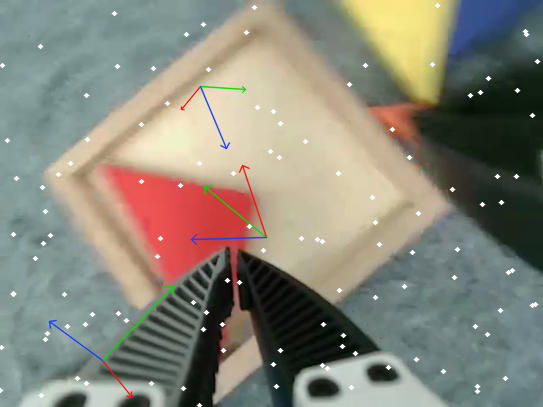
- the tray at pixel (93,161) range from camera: 6 inches
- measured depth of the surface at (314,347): 3 inches
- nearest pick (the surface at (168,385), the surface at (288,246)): the surface at (168,385)
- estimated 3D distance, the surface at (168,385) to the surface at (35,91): 5 inches
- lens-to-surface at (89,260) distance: 6 inches
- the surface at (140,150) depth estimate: 6 inches
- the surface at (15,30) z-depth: 6 inches
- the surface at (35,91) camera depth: 6 inches
